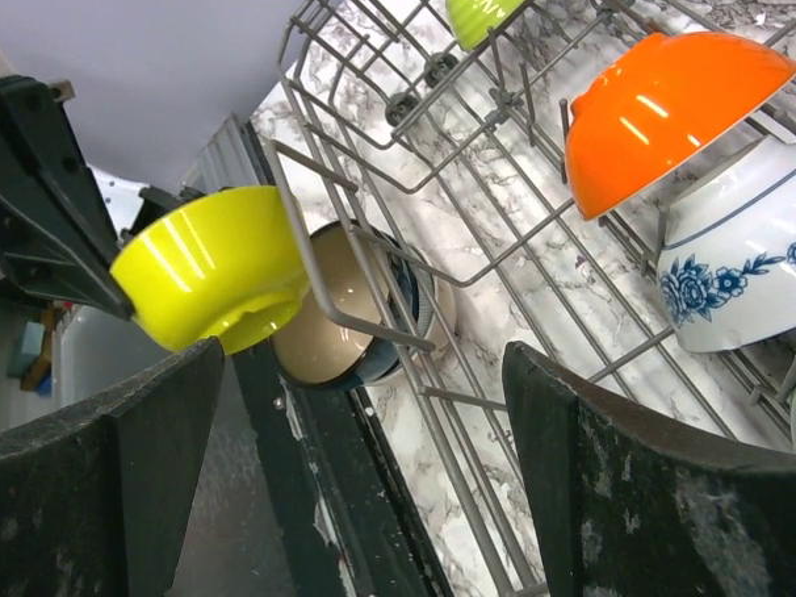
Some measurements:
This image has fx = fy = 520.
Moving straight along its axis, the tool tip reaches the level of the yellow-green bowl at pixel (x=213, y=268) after 8.1 cm.
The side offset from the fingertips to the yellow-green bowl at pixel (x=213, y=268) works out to 7.2 cm to the left.
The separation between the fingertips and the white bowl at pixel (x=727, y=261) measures 15.2 cm.
